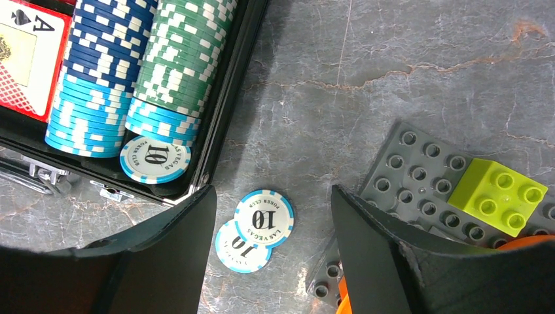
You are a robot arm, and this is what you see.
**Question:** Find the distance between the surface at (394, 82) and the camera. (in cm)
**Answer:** about 17.8 cm

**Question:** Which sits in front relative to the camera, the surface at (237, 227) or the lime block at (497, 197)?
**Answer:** the lime block at (497, 197)

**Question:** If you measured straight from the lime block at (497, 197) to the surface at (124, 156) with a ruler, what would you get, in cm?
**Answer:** about 20.9 cm

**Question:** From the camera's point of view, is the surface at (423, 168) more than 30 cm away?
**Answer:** no

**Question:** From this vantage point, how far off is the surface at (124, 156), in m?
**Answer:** about 0.164 m

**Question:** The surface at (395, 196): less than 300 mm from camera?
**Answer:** yes

